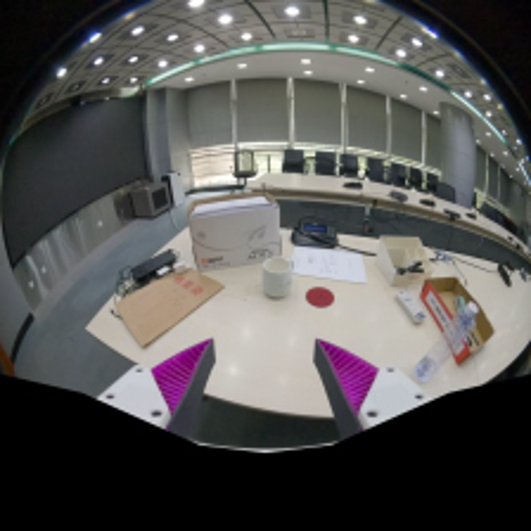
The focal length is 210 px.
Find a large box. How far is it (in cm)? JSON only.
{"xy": [235, 231], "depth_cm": 69.5}
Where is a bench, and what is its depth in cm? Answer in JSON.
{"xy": [261, 333], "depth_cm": 52.5}
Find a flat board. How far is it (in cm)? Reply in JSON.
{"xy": [167, 304], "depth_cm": 60.2}
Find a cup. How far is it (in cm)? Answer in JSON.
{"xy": [278, 280], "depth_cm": 58.8}
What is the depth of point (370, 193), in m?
1.843
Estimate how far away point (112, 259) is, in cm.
257.1
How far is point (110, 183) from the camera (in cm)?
284.9
